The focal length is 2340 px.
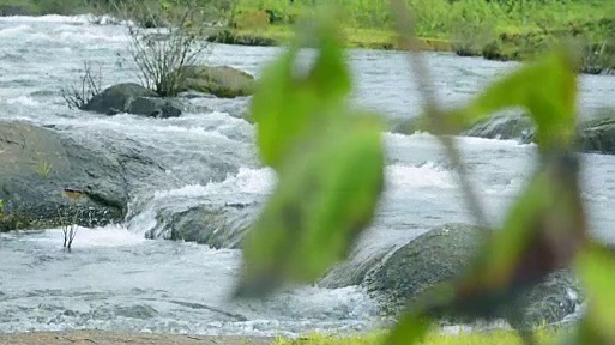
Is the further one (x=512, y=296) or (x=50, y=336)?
(x=50, y=336)

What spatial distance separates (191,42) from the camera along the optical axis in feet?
105

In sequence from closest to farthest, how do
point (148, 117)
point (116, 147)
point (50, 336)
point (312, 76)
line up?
point (312, 76) → point (50, 336) → point (116, 147) → point (148, 117)

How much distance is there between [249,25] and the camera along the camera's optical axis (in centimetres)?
4685

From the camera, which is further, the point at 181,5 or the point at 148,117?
the point at 181,5

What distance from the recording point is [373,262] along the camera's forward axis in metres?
14.5

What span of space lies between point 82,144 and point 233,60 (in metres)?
18.4

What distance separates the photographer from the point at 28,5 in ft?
194

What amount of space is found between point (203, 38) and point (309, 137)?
117 feet

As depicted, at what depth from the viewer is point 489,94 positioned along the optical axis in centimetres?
58

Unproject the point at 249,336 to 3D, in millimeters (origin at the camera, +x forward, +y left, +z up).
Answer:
(12107, 297, -846)

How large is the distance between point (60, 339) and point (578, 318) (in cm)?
1101

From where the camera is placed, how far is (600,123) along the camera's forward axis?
2.89 ft

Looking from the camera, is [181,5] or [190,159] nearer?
[190,159]

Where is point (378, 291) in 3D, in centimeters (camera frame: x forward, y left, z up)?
(1390, -42, -71)

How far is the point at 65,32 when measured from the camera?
48.3 m

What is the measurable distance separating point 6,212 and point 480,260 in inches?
724

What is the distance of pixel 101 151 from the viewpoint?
68.7 ft

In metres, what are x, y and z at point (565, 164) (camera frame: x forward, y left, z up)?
(0.53, -0.06, 0.00)

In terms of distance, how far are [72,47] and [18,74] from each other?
30.8 ft

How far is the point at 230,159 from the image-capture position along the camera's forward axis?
21420 millimetres

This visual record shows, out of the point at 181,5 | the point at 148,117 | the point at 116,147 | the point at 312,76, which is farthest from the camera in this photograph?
the point at 181,5

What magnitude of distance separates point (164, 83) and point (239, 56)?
11.2 metres
